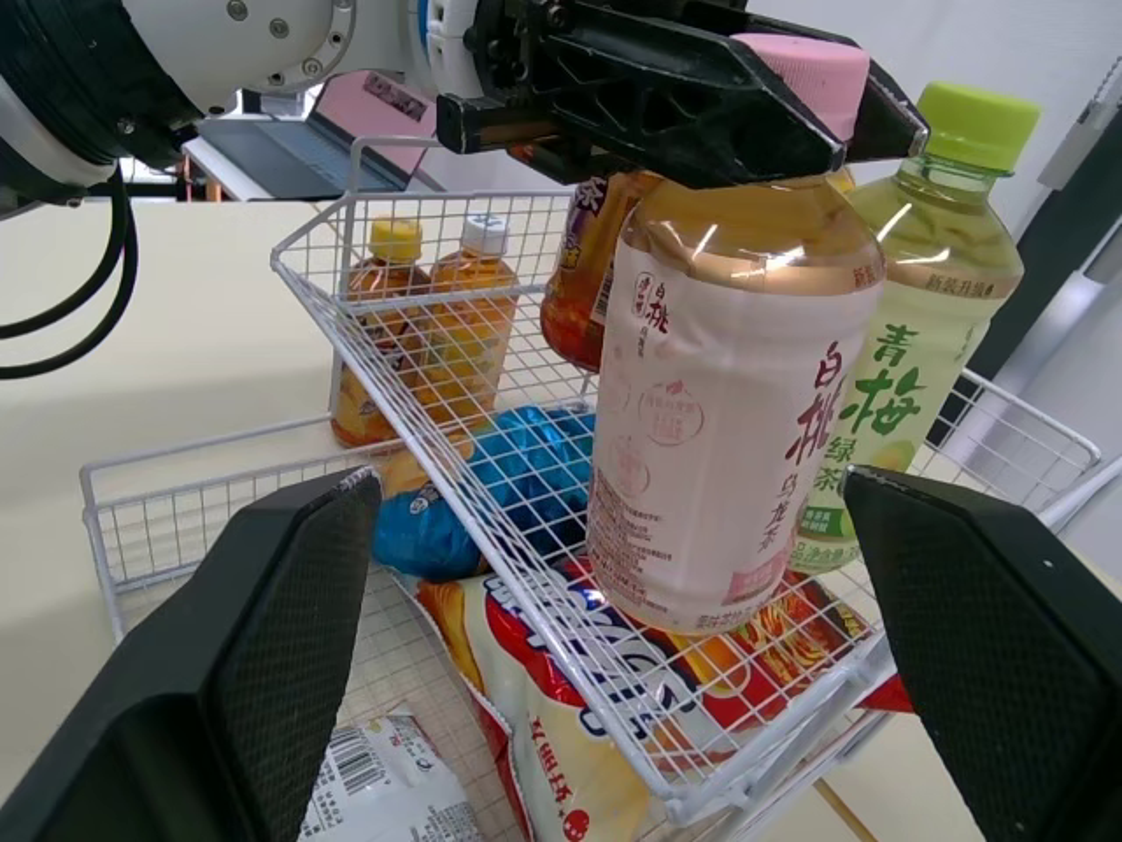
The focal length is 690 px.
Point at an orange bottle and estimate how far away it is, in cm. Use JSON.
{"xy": [391, 272], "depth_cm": 38.7}
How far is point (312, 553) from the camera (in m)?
0.074
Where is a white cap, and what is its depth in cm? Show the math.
Location: (484, 232)
Opposite edges: (461, 235), (507, 235)
Size in the image = 507 - 461 = 46 px
Actual size ≈ 2.7 cm
Distance from the camera = focal length · actual size / size in the image = 690 · 2.7 / 46 = 40.5 cm
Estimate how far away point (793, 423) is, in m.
0.164
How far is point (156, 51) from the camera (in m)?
0.207
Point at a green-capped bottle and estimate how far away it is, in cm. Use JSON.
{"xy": [952, 255], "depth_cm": 18.9}
